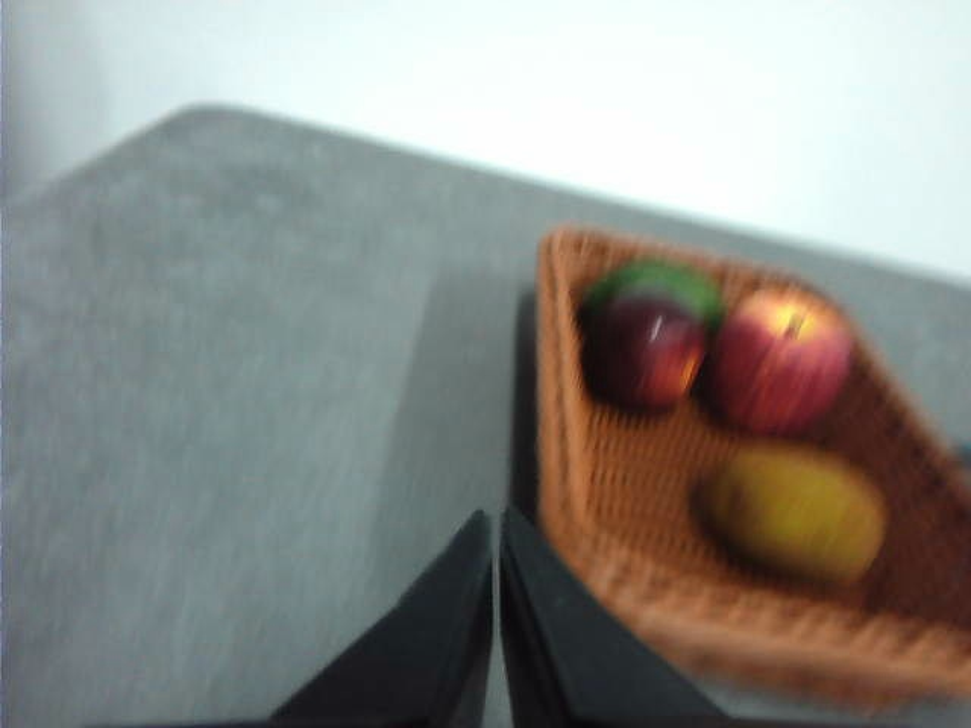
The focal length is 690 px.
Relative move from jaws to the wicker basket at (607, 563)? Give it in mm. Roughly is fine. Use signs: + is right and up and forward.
(34, -64, 77)

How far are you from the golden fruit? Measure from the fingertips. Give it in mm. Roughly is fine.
187

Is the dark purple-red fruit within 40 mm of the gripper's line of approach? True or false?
False.

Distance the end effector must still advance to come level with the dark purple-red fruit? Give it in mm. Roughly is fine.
230

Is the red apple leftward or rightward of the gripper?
right

